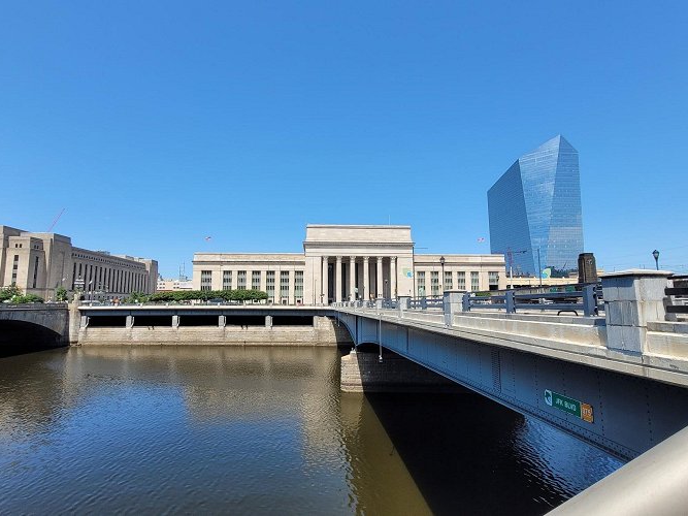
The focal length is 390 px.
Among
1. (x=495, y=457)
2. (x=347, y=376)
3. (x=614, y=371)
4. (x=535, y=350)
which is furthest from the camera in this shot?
(x=347, y=376)

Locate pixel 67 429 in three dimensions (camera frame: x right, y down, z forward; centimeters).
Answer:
(-1725, 1074, 2390)

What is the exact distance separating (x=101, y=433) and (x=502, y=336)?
24446 mm

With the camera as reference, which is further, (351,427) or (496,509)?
(351,427)

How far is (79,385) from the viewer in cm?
3544

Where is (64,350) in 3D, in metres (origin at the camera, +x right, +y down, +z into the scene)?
(-42.45, 14.09, 58.18)

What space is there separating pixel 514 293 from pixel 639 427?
528 centimetres

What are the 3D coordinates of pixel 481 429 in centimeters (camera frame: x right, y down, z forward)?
(830, 1043, 2351)

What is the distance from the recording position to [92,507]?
1531 centimetres

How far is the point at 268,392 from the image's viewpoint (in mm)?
33189

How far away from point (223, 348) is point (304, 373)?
82.2 ft

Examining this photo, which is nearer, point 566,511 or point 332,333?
point 566,511

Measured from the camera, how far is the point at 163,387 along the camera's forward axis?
35066mm

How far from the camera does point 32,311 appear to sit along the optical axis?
56770 millimetres

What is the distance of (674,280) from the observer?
693 centimetres

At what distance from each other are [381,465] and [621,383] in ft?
48.2

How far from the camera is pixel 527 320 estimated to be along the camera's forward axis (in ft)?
33.3

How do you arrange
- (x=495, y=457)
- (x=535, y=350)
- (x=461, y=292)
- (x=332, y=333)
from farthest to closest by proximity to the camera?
(x=332, y=333) > (x=495, y=457) > (x=461, y=292) > (x=535, y=350)

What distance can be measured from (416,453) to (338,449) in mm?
4147

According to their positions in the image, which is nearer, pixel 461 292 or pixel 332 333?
pixel 461 292

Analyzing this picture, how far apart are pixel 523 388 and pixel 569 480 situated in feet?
36.3

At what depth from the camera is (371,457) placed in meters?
20.1

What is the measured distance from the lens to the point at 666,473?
2.46m
